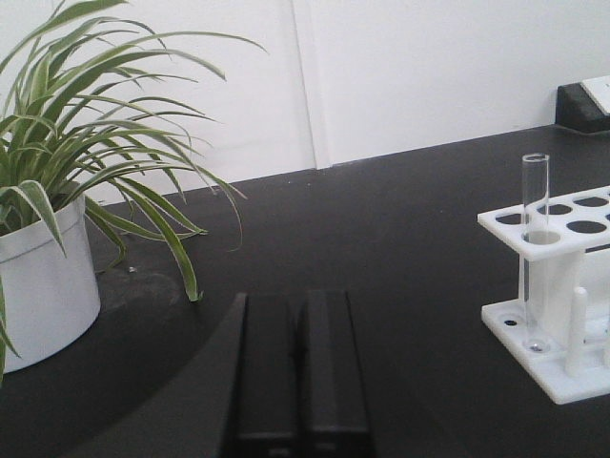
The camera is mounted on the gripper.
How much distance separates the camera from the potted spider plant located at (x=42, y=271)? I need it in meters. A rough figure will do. ~0.41 meters
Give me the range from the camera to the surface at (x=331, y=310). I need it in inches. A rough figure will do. ~4 inches
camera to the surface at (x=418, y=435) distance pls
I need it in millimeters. ~70 millimeters
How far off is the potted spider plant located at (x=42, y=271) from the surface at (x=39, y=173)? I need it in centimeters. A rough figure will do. ~9 centimeters
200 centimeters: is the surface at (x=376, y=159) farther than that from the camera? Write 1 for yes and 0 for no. 0
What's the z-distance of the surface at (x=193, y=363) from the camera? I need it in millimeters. ~88 millimeters
